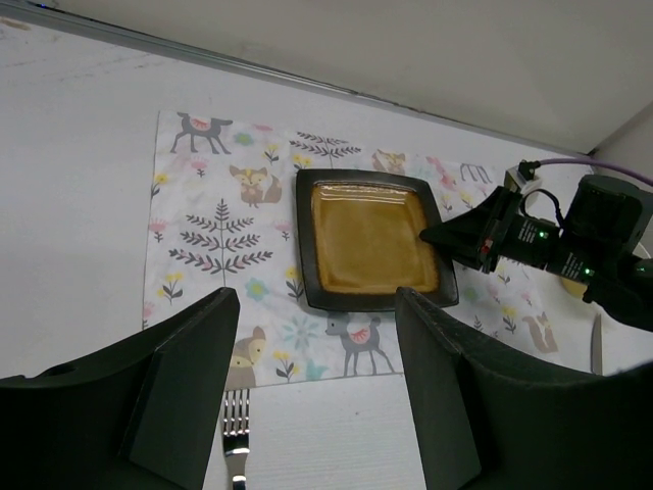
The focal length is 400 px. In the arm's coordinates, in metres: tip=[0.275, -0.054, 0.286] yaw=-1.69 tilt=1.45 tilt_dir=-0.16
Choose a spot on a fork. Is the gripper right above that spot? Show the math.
Fork: pixel (237, 400)
Spot straight below the gripper: (217, 414)
Gap right in the picture: about 0.016 m
Gap up in the picture: about 0.014 m
Picture right, in the arm's axes = (cos(yaw), sin(yaw)) = (cos(-1.69), sin(-1.69)) = (-0.119, -0.993)
Picture up, in the arm's axes = (-sin(yaw), cos(yaw)) = (0.993, -0.119)
Move = gap right * picture right + gap up * picture up = 0.016 * (-0.119, -0.993) + 0.014 * (0.993, -0.119) = (0.012, -0.018) m
Goal = tip + move = (0.275, -0.054) + (0.012, -0.018) = (0.287, -0.072) m
Distance to move = sqrt(0.012^2 + (-0.018)^2) = 0.022 m
Lined up (within 0.02 m)? 0.022 >= 0.02, so no
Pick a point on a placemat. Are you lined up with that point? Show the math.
Placemat: pixel (220, 230)
Spot straight below the gripper: (217, 414)
Gap right in the picture: about -0.024 m
Gap up in the picture: about 0.195 m
Picture right, in the arm's axes = (cos(yaw), sin(yaw)) = (cos(-1.69), sin(-1.69)) = (-0.119, -0.993)
Picture up, in the arm's axes = (-sin(yaw), cos(yaw)) = (0.993, -0.119)
Move = gap right * picture right + gap up * picture up = -0.024 * (-0.119, -0.993) + 0.195 * (0.993, -0.119) = (0.196, 0.001) m
Goal = tip + move = (0.275, -0.054) + (0.196, 0.001) = (0.471, -0.053) m
Distance to move = sqrt(0.196^2 + 0.001^2) = 0.196 m
Lined up (within 0.02 m)? 0.196 >= 0.02, so no
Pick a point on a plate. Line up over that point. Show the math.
Plate: pixel (361, 219)
Spot straight below the gripper: (217, 414)
Gap right in the picture: about 0.153 m
Gap up in the picture: about 0.252 m
Picture right, in the arm's axes = (cos(yaw), sin(yaw)) = (cos(-1.69), sin(-1.69)) = (-0.119, -0.993)
Picture up, in the arm's axes = (-sin(yaw), cos(yaw)) = (0.993, -0.119)
Move = gap right * picture right + gap up * picture up = 0.153 * (-0.119, -0.993) + 0.252 * (0.993, -0.119) = (0.232, -0.182) m
Goal = tip + move = (0.275, -0.054) + (0.232, -0.182) = (0.507, -0.236) m
Distance to move = sqrt(0.232^2 + (-0.182)^2) = 0.295 m
Already lined up (within 0.02 m)? 0.295 >= 0.02, so no
